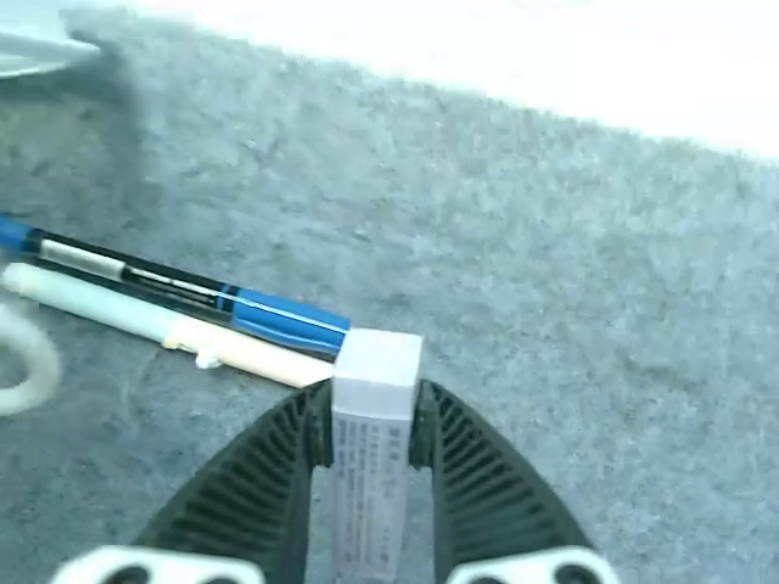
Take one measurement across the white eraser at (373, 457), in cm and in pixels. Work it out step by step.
Actual size ≈ 1.6 cm
Edge pixels: (334, 454), (408, 461)
Size in the image = √((408 − 334)² + (461 − 454)²) = 74 px
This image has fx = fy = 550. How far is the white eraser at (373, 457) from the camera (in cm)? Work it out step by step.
Distance from the camera = focal length × actual size ÷ size in the image = 550 × 1.6 ÷ 74 = 11.9 cm
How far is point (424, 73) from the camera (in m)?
0.189
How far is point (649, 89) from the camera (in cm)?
18.8
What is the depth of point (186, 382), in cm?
20.4
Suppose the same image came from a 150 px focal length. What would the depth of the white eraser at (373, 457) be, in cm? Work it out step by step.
Distance from the camera = focal length × actual size ÷ size in the image = 150 × 1.6 ÷ 74 = 3.2 cm
